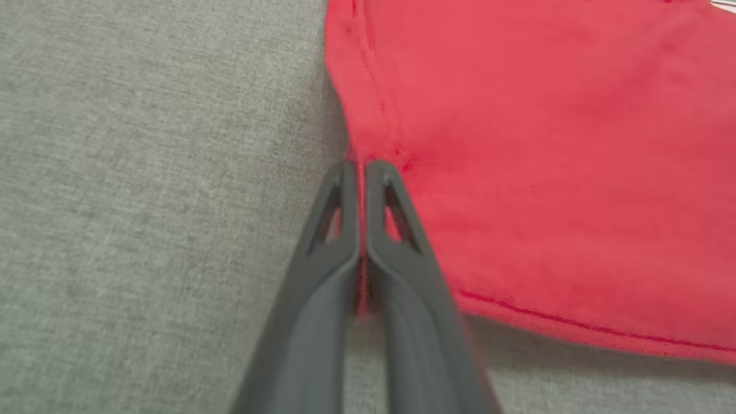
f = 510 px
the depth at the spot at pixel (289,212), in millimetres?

151 mm

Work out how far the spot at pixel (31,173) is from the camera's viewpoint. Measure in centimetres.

13.7 cm

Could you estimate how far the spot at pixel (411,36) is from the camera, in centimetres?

21.3 cm

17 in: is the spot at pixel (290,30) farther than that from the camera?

no

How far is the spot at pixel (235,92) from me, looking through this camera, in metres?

0.171 m

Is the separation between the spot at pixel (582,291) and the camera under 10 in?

yes

